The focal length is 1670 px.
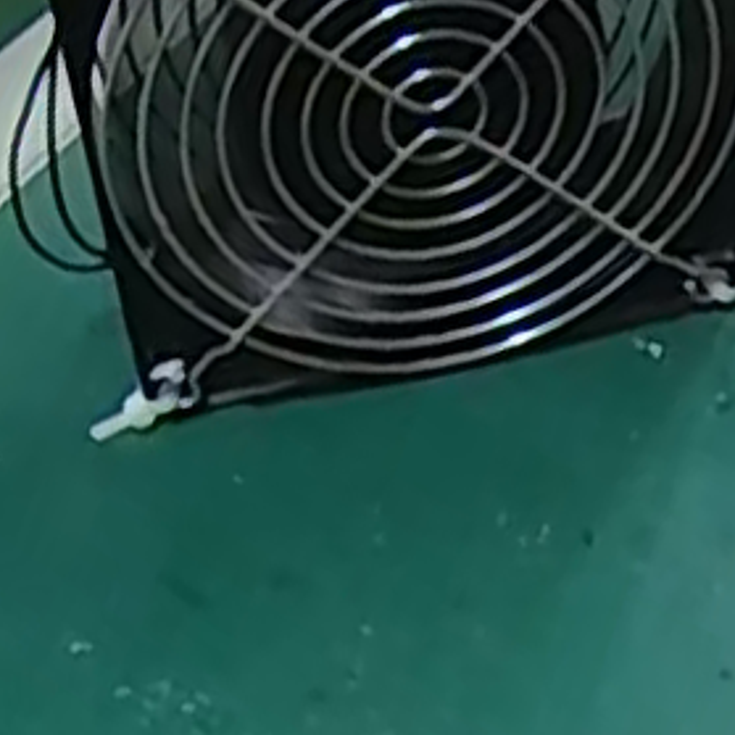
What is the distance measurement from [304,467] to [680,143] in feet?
0.301

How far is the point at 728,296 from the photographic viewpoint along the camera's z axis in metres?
0.331

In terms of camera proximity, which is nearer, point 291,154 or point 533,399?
point 291,154

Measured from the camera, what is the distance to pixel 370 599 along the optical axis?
0.291m

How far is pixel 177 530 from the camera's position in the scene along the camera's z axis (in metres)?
0.306

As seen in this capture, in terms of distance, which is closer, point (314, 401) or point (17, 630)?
point (17, 630)

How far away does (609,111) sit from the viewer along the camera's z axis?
296 millimetres

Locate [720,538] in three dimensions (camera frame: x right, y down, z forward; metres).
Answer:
(0.061, 0.029, 0.292)

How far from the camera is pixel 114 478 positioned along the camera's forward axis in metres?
0.316

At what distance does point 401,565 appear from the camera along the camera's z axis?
0.295 m

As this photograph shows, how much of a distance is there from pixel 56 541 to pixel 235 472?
3.5cm

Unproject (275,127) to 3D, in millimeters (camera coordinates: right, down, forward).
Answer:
(-16, -41, 284)

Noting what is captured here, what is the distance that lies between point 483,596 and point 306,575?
0.031m

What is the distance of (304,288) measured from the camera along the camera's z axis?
0.310 meters

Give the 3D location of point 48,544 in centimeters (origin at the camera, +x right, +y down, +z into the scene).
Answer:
(-5.8, 3.2, 30.6)

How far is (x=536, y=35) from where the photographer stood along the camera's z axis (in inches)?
11.08

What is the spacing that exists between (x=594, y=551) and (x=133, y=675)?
0.081 metres

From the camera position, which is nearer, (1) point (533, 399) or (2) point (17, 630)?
(2) point (17, 630)

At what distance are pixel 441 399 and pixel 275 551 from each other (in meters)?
0.046

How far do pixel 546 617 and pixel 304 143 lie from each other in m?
0.090

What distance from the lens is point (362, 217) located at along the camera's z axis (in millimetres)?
301
